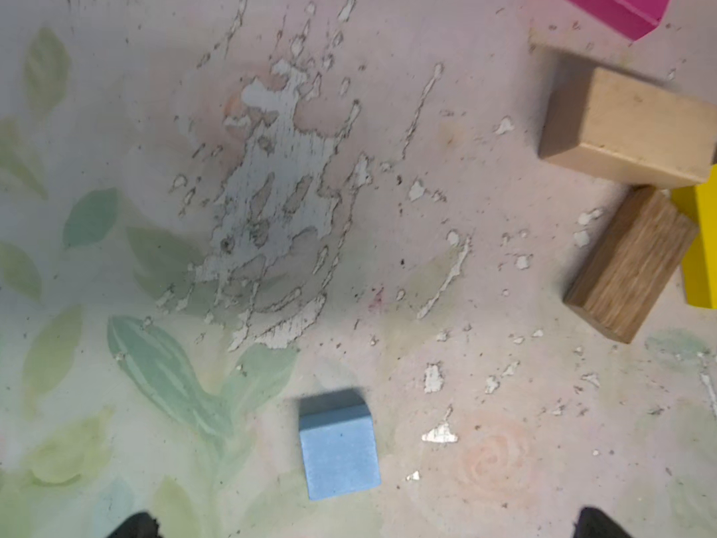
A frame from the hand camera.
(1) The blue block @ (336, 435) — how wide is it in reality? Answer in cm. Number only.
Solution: 2.9
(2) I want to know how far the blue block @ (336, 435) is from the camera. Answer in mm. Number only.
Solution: 179
